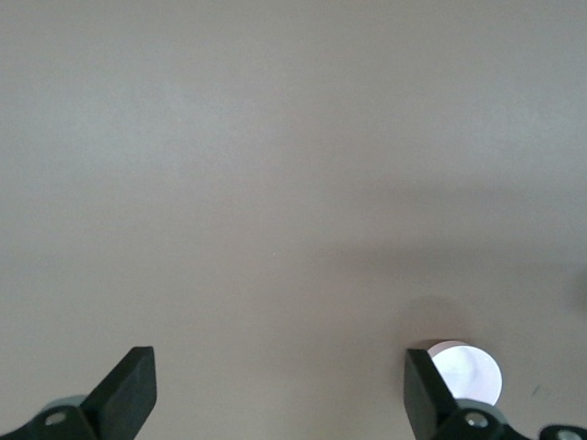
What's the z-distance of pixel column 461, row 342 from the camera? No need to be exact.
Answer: 627 mm
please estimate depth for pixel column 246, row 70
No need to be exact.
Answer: 579 mm
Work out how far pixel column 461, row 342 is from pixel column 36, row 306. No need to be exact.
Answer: 630 mm
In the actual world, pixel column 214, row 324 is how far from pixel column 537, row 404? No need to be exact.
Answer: 509 mm
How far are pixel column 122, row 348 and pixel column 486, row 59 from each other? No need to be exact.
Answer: 668 mm
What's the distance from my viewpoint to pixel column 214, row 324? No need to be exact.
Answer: 629 mm
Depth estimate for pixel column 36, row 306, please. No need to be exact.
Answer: 628 mm
